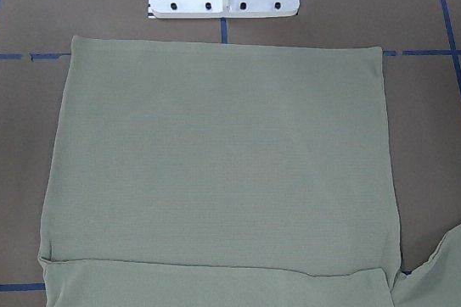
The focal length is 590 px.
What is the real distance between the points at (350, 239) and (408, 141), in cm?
20.3
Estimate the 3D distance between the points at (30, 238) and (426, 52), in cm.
71.5
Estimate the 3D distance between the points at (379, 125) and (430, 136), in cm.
8.5
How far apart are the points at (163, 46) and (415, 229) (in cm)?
51.7
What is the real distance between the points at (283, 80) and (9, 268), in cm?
51.3
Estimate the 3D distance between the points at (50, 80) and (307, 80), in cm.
42.4
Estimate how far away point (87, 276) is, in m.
0.818
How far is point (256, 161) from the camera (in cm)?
91.2
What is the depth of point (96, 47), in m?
0.982
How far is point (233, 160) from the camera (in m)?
0.908
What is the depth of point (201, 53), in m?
0.992
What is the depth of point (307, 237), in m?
0.863
